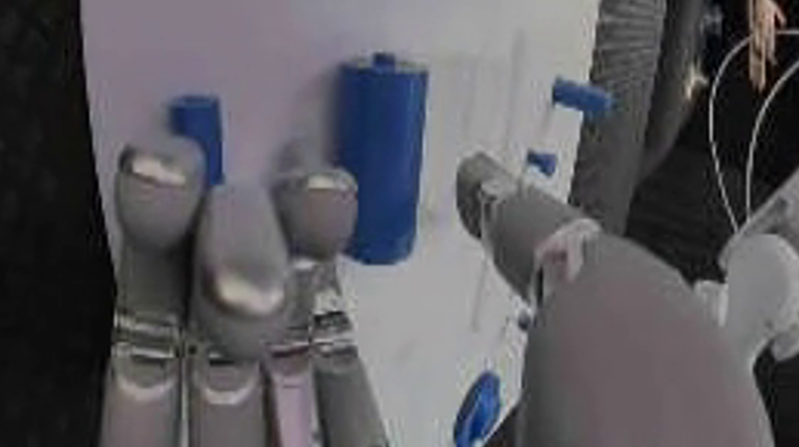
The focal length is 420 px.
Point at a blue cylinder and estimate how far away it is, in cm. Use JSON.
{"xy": [384, 97], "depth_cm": 13.8}
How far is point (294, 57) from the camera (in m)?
0.14
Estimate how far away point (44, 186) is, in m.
0.09
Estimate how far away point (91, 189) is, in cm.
10.2
